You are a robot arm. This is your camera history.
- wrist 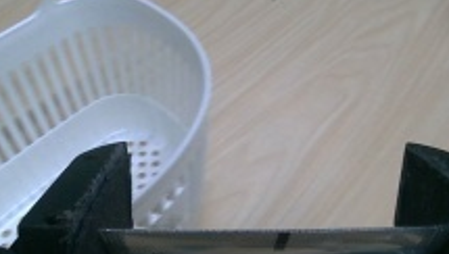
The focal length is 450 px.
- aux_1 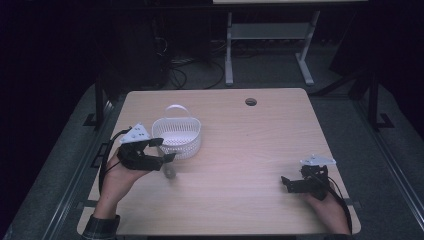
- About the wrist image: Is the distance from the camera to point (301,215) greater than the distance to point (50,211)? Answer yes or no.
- yes
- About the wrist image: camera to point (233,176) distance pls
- 11.3 in
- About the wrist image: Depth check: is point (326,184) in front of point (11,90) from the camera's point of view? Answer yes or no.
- no
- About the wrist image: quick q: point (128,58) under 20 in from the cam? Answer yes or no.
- yes
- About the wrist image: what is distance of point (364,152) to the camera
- 11.9 in
